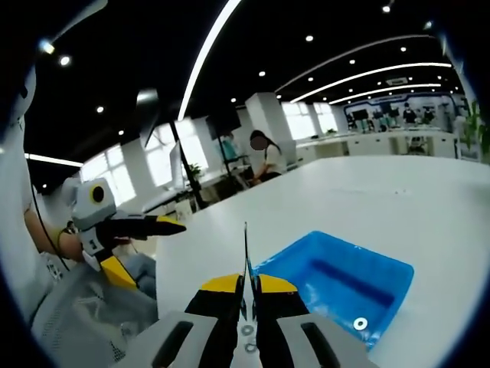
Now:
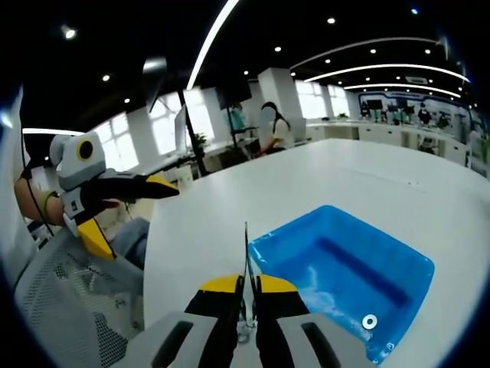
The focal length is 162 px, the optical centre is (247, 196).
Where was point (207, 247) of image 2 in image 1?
[213, 276]
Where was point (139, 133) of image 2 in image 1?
[134, 165]
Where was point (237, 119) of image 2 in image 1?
[229, 149]
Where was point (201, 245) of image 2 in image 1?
[208, 275]
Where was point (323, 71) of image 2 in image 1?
[307, 90]
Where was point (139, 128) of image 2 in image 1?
[134, 159]
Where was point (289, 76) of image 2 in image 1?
[275, 99]
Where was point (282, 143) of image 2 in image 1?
[275, 168]
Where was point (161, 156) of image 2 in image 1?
[158, 189]
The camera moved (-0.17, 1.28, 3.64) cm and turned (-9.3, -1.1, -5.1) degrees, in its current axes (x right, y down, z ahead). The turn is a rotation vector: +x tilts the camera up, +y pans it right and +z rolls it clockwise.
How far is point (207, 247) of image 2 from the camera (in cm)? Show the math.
Same point in image 1: (213, 276)
Lens distortion: too large to triangulate
Estimated depth: about 25.8 cm
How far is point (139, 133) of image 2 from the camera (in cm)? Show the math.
Same point in image 1: (134, 165)
Lens distortion: too large to triangulate
Estimated depth: about 327.3 cm
